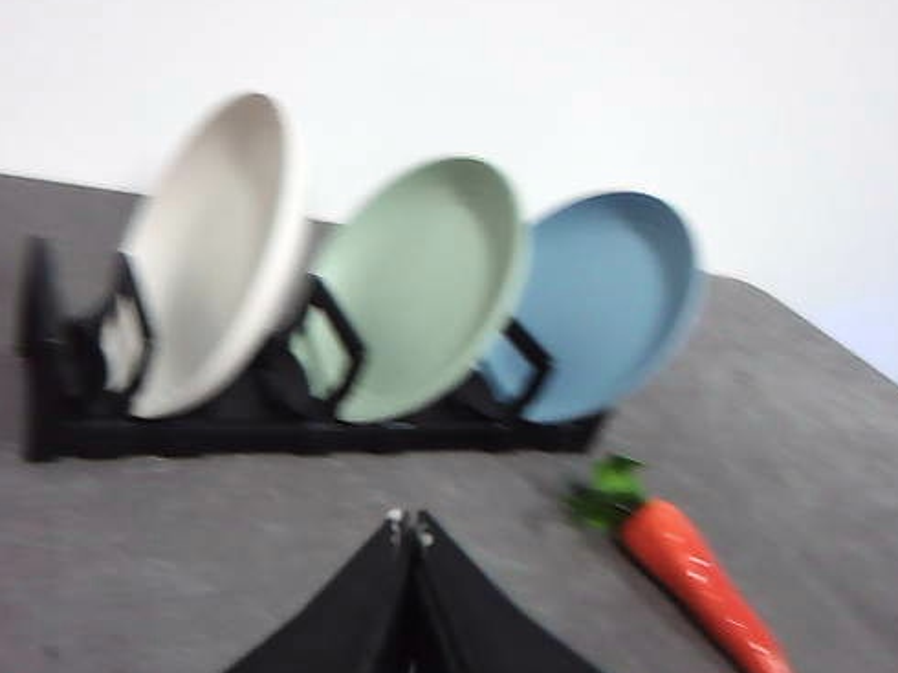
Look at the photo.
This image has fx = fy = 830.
### Which side edge, right or left, could the carrot reach only after the longer sideways trip?
left

### Which side of centre would the carrot appear on in a copy of this photo wrongly mirrored left-to-right twice, left or right?
right

### Turning the picture 90 degrees clockwise into portrait, which half would hold the rack near <268, 411>, the bottom or top?
top

